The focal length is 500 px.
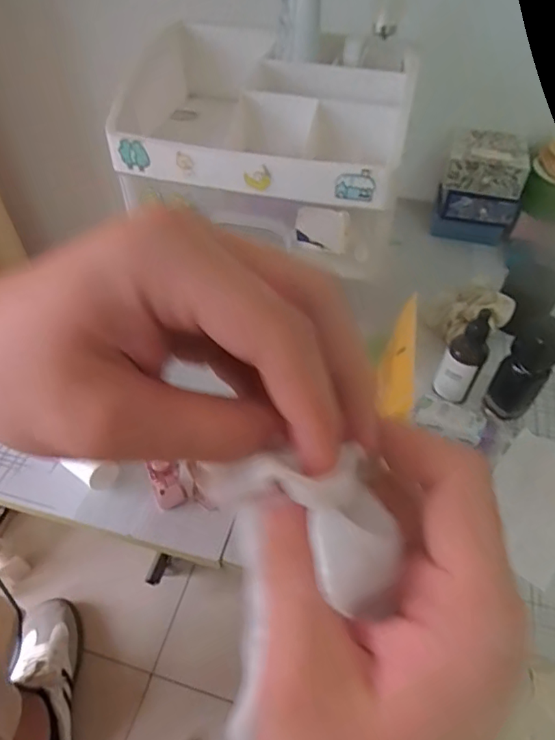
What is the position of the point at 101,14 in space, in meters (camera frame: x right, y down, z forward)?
(-0.112, -0.226, 0.318)

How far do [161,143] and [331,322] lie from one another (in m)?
0.30

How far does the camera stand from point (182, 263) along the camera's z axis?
13.9 cm

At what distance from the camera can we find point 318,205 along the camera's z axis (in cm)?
38.6

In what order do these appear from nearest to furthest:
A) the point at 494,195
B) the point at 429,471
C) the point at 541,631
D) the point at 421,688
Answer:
the point at 421,688
the point at 429,471
the point at 541,631
the point at 494,195

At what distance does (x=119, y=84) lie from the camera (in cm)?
39.4

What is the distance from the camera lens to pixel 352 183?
371mm

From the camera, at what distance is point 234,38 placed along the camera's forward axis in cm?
47.0

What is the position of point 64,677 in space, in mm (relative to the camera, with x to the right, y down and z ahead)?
(-322, 465, 757)

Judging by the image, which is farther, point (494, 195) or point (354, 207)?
point (494, 195)

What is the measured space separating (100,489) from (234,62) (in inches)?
16.68

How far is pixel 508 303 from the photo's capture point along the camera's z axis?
0.54 metres

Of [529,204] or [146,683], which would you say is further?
[146,683]

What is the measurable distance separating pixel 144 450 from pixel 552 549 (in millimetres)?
388

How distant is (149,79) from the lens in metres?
0.46

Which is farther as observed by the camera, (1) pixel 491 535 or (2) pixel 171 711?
(2) pixel 171 711

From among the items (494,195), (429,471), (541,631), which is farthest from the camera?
(494,195)

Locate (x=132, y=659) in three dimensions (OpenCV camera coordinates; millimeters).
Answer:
(-245, 487, 842)

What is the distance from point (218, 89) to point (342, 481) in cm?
49.7

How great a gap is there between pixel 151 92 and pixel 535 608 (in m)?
0.55

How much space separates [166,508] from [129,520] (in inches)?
1.28

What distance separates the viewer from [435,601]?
0.473ft

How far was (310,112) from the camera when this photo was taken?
15.69 inches
